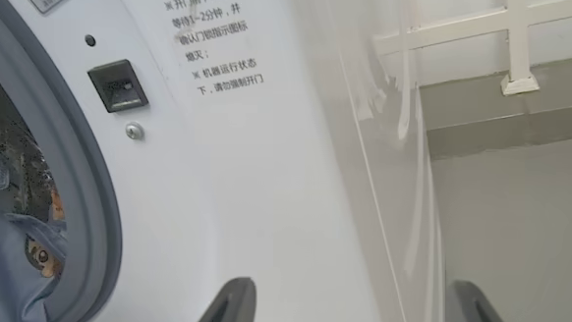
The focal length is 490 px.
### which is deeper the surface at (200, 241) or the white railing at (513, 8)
white railing at (513, 8)

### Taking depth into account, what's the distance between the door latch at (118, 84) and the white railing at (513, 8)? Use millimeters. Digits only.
691

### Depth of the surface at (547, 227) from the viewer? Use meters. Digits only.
0.605

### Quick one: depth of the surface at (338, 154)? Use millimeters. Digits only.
182

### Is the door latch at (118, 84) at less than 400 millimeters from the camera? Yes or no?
Yes

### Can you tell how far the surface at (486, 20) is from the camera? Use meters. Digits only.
0.744

